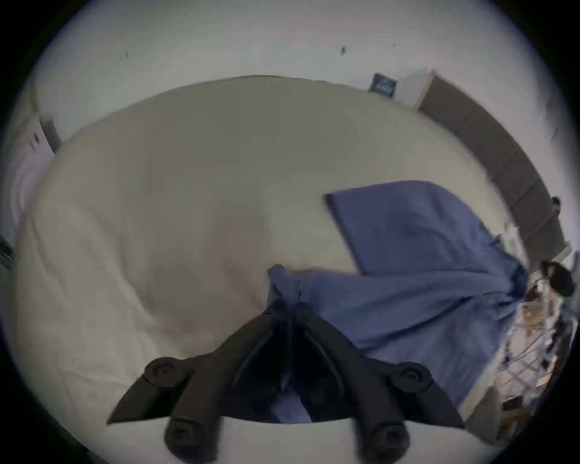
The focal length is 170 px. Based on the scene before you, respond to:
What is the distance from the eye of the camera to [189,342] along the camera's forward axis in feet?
0.320

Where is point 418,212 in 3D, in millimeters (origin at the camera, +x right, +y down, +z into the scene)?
(179, -28, 196)

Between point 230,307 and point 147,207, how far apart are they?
0.466ft

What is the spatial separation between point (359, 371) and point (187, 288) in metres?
0.129

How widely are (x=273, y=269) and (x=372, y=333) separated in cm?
10.3

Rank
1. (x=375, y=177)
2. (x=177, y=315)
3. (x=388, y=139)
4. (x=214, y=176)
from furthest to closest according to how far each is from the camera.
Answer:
(x=388, y=139) → (x=375, y=177) → (x=214, y=176) → (x=177, y=315)

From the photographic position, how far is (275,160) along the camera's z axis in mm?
209

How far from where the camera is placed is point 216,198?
0.164 meters

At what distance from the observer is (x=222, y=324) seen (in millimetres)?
110

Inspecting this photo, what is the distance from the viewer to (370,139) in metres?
0.304

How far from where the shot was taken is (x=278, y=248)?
148mm

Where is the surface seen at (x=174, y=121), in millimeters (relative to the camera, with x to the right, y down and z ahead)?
(-247, -236, 259)

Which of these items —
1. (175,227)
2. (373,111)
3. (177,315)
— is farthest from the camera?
(373,111)

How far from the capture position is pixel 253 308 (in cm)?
12.1

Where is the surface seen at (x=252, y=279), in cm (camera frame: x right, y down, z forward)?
(-3.0, 3.7, 13.1)

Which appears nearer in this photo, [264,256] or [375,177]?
[264,256]

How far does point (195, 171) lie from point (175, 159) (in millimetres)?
50

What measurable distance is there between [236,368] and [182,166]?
22.6cm

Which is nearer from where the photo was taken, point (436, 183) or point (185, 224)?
point (185, 224)

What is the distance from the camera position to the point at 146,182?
0.532 feet

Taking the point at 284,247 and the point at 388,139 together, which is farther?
the point at 388,139

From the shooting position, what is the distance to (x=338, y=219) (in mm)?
174
